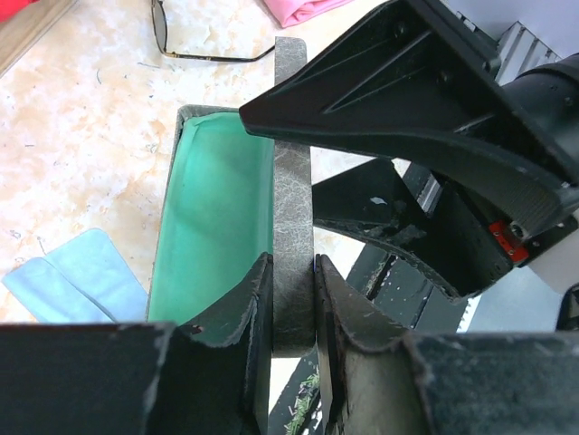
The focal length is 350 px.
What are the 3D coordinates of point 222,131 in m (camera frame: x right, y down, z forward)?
(-0.043, -0.052, 0.211)

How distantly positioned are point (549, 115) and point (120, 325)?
0.552 feet

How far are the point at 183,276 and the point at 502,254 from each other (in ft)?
0.488

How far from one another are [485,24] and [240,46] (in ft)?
1.413

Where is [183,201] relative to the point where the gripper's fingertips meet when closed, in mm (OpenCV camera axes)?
(-62, -28, 44)

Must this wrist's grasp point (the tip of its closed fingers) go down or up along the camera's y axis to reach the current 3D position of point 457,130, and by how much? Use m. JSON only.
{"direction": "up", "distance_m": 0.048}

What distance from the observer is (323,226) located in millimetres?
215

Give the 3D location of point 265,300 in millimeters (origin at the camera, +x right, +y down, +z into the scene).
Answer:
(-9, 26, 113)

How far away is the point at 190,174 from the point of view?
0.200 meters

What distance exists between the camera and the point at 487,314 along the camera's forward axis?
0.461m

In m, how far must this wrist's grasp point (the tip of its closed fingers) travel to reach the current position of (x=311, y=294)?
0.020

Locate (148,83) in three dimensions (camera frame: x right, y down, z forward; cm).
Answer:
(-16.6, -15.3, 40.2)

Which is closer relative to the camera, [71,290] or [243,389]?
[243,389]

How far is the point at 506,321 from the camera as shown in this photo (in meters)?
0.468

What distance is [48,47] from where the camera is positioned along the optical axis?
0.380 m

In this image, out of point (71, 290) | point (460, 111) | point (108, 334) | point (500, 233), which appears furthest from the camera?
point (71, 290)

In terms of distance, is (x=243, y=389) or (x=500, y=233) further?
(x=500, y=233)

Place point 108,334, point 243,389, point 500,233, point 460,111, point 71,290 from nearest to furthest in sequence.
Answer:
1. point 108,334
2. point 243,389
3. point 460,111
4. point 500,233
5. point 71,290

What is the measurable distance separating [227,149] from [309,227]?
0.086 metres

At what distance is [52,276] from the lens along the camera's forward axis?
338 millimetres

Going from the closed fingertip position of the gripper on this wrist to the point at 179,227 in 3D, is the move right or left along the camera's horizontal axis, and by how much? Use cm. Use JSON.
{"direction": "left", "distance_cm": 6.2}

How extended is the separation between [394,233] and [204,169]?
4.50 inches

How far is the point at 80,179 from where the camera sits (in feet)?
1.191

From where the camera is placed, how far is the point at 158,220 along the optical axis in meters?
0.376

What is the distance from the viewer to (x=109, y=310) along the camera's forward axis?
1.138 feet

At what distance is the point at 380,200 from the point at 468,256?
5.8 cm

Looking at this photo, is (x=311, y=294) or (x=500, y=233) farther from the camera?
(x=500, y=233)
